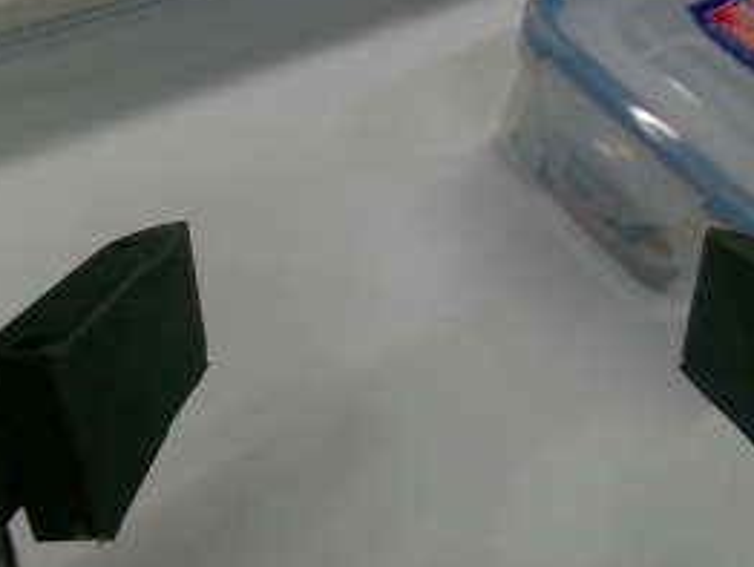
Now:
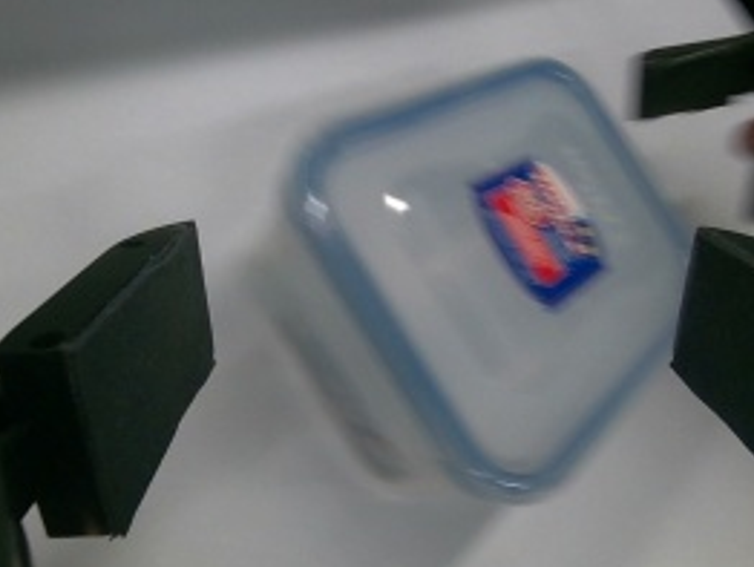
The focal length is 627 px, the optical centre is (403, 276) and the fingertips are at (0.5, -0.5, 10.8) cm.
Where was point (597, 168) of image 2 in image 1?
out of view
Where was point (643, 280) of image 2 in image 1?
out of view
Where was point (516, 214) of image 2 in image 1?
[739, 25]
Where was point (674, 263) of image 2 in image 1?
out of view
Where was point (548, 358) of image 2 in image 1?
out of view
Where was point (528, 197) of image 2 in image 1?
[748, 11]
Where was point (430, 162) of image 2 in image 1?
out of view
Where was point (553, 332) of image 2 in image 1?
out of view
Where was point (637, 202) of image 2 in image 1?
out of view
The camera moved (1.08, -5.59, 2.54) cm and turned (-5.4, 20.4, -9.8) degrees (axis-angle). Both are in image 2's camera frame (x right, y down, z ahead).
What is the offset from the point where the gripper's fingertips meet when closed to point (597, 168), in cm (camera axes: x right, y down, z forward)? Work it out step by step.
Match in image 1: out of view, so can't triangulate
Depth by eye ≈ 18.2 cm
Right of the camera = (x − centre x) × depth / focal length = (597 − 403) × 18.2 / 627 = 5.6 cm
Down from the camera = (y − centre y) × depth / focal length = (168 − 276) × 18.2 / 627 = -3.1 cm
From the fingertips = (right, down, depth) − fingertips = (5.6, -3.1, 18.2) − (0.5, -0.5, 10.8) = (5.1, -2.6, 7.4) cm
Between the fingers? no
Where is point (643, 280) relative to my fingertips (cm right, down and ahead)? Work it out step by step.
Match in image 1: out of view, so can't triangulate
Depth by eye ≈ 17.3 cm
Right of the camera = (x − centre x) × depth / focal length = (643 − 403) × 17.3 / 627 = 6.6 cm
Down from the camera = (y − centre y) × depth / focal length = (280 − 276) × 17.3 / 627 = 0.1 cm
From the fingertips = (right, down, depth) − fingertips = (6.6, 0.1, 17.3) − (0.5, -0.5, 10.8) = (6.1, 0.6, 6.5) cm
Between the fingers? no
